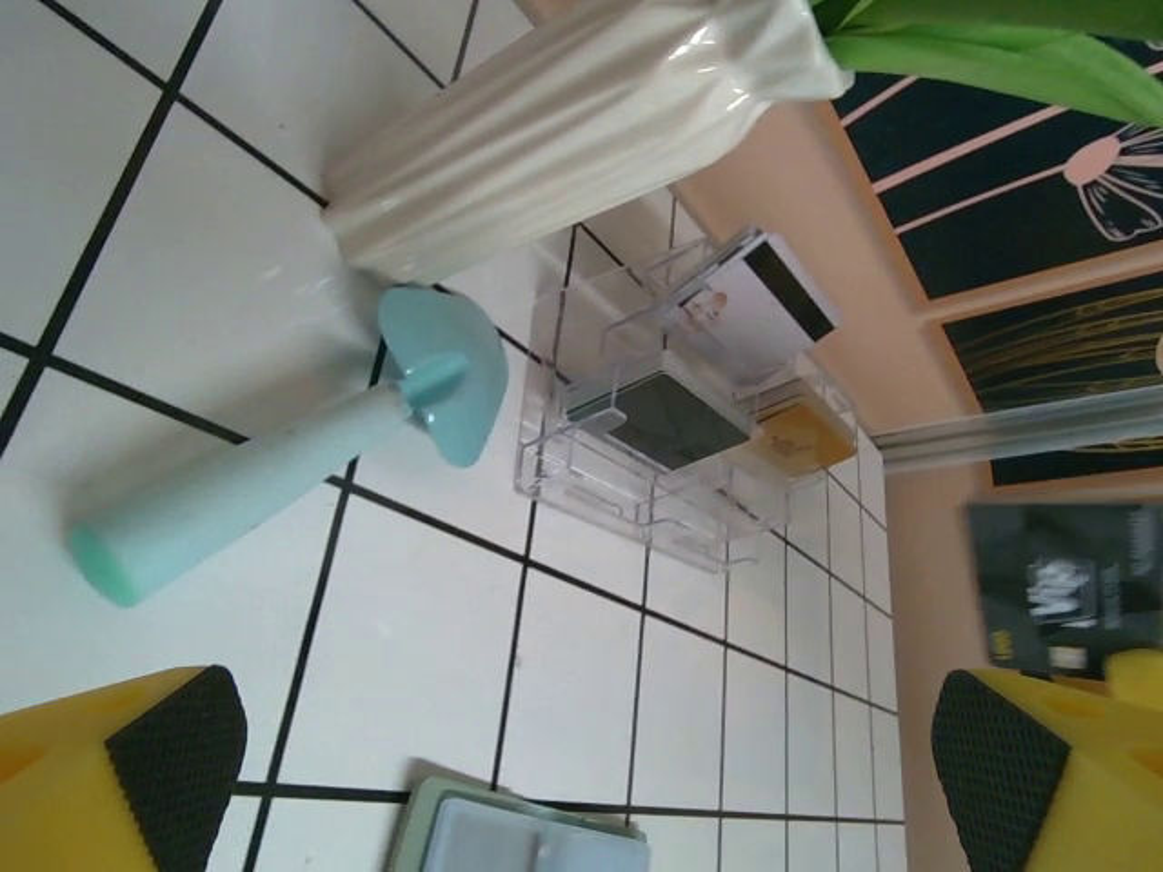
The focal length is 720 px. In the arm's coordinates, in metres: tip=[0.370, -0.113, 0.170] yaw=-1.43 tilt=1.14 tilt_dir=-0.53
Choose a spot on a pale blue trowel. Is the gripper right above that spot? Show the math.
Pale blue trowel: pixel (131, 549)
Spot straight below the gripper: (84, 691)
Offset right in the picture ~ -0.005 m (measured parallel to the ground, though from here the point appears right of the landing spot)
Offset up in the picture ~ 0.034 m
Picture right, in the arm's axes = (cos(yaw), sin(yaw)) = (cos(-1.43), sin(-1.43)) = (0.140, -0.990)
Picture up, in the arm's axes = (-sin(yaw), cos(yaw)) = (0.990, 0.140)
Move = offset right * picture right + offset up * picture up = -0.005 * (0.140, -0.990) + 0.034 * (0.990, 0.140) = (0.033, 0.010) m
Goal = tip + move = (0.370, -0.113) + (0.033, 0.010) = (0.403, -0.103) m
Length of the move = sqrt(0.033**2 + 0.010**2) = 0.034 m
Lined up (within 0.02 m)? 0.034 >= 0.02, so no
